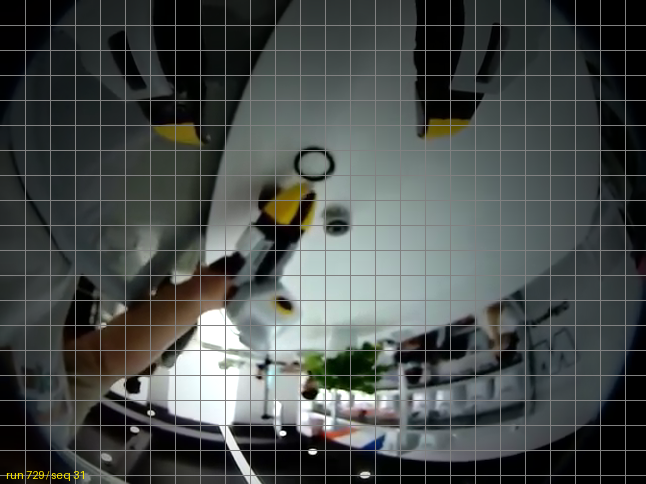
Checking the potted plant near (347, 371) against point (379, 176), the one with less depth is point (379, 176).
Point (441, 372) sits 192.6 cm from the camera.
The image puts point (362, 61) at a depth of 14.5 cm.
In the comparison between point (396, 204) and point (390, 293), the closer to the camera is point (396, 204).
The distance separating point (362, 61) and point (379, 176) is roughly 14.3 cm.
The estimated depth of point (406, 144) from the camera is 21.4 cm.
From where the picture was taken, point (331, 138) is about 21.4 cm away.
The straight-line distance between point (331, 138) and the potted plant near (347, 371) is 82.0 cm.
